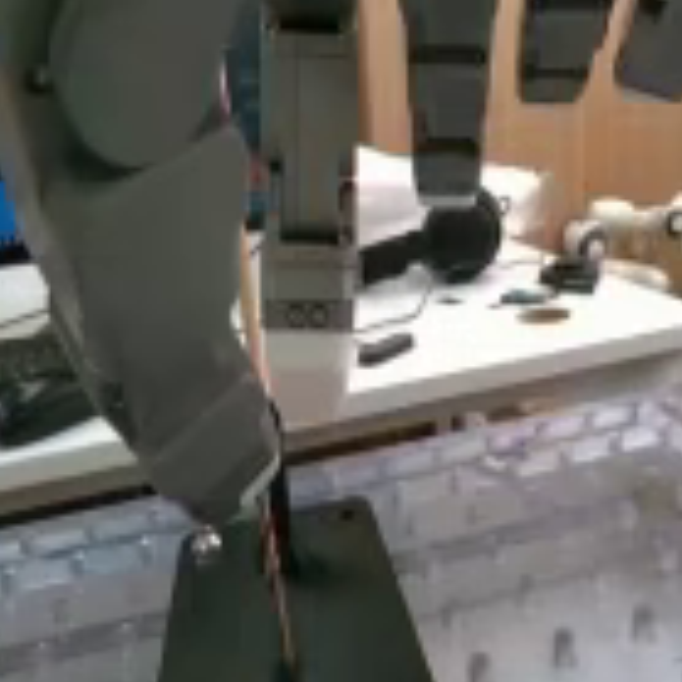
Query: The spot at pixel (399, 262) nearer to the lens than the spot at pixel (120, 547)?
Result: No.
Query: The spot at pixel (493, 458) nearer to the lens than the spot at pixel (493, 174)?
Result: Yes.
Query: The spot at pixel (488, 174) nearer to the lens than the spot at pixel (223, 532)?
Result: No.
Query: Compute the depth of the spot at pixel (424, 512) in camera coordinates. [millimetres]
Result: 260 mm.
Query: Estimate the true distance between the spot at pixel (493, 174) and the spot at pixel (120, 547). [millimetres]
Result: 909 mm.
